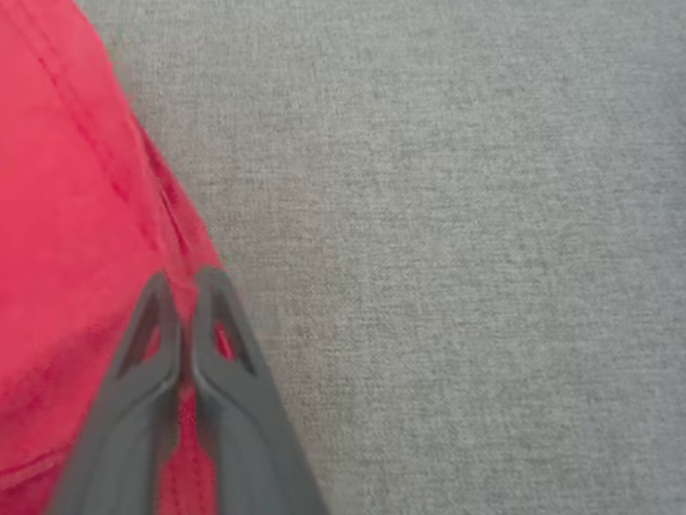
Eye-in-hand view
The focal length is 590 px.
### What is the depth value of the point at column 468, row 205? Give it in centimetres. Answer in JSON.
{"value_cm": 16.9}

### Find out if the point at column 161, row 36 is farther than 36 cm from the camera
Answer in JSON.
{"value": false}

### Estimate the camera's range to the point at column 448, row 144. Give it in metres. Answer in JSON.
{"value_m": 0.178}

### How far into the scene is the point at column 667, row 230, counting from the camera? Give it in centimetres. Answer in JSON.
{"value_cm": 17.5}

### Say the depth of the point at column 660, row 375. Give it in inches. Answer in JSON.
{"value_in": 6.2}

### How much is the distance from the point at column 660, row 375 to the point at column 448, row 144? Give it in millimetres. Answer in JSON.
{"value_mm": 78}

